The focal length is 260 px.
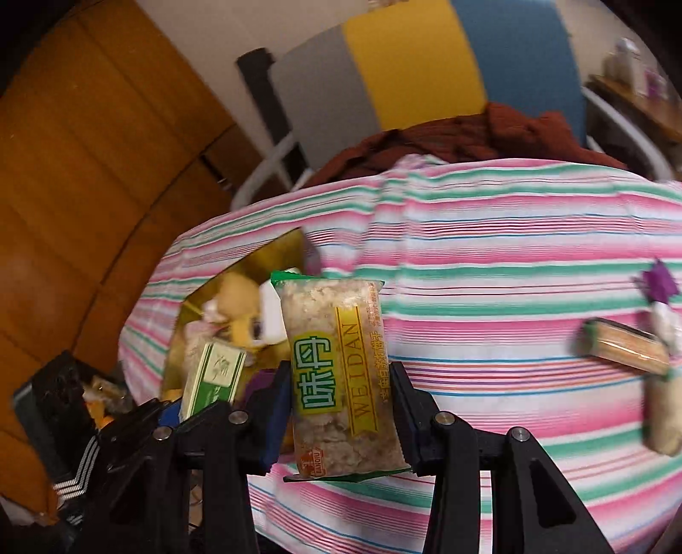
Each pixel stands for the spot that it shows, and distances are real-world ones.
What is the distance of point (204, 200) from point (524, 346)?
135.8 centimetres

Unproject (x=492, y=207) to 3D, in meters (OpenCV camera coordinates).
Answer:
(0.197, -0.117, 0.282)

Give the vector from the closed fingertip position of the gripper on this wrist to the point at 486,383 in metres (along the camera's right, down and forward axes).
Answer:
(0.125, 0.036, 0.062)

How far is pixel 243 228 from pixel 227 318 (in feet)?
1.009

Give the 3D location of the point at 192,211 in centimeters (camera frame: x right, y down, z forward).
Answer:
(-70.6, -41.6, 106.5)

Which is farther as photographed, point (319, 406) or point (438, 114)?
point (438, 114)

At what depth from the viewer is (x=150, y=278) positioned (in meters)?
0.811

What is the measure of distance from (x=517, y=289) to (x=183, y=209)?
1.279m

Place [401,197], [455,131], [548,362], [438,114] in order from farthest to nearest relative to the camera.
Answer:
[438,114]
[455,131]
[401,197]
[548,362]

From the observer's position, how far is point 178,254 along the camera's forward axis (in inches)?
29.32

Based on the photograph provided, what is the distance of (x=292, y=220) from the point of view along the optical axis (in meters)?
0.468

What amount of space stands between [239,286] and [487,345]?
0.314 meters

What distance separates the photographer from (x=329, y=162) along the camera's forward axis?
733 millimetres

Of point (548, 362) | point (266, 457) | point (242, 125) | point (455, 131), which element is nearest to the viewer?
point (266, 457)

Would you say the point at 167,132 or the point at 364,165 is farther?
the point at 167,132

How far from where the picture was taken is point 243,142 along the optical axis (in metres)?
1.278

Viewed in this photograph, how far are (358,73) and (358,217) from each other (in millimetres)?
689

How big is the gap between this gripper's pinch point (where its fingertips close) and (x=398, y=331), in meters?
0.137

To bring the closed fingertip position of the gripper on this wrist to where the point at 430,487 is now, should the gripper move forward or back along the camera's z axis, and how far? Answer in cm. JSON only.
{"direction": "forward", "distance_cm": 3.2}

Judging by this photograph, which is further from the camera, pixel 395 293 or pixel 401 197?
pixel 401 197

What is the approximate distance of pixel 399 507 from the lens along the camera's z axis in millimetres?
162

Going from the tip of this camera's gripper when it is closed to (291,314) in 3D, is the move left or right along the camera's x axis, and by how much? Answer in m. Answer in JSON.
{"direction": "left", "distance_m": 0.023}

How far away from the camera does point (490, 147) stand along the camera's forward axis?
1.594 feet

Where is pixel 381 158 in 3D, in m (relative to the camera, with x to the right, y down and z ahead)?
(0.104, -0.351, 0.585)

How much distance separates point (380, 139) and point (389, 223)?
1.243ft

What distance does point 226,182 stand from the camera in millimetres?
1222

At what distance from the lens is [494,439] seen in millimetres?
67
